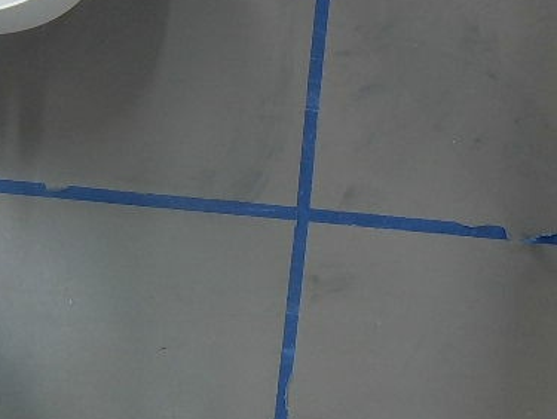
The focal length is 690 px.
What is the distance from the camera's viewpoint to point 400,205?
1.686ft

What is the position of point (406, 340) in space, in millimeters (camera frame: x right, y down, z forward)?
(96, 99, 516)

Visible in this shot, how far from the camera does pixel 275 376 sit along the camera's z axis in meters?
0.511

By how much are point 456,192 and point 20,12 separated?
12.86 inches

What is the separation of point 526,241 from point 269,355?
0.211 m

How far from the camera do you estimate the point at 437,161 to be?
515mm

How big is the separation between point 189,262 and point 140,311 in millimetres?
52

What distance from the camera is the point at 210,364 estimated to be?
0.509 m

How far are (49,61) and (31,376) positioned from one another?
233 mm

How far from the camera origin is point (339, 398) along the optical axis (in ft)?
1.686

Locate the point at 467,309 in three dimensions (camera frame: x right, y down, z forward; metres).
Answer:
(0.142, 0.076, 0.518)

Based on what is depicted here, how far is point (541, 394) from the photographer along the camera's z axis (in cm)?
52.2

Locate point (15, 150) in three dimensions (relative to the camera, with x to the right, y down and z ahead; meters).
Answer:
(-0.192, -0.043, 0.499)

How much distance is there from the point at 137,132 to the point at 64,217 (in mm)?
82

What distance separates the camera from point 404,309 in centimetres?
51.5

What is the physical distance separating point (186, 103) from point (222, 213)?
0.085 m

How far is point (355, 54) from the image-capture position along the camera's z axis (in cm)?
51.0

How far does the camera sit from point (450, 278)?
517 mm
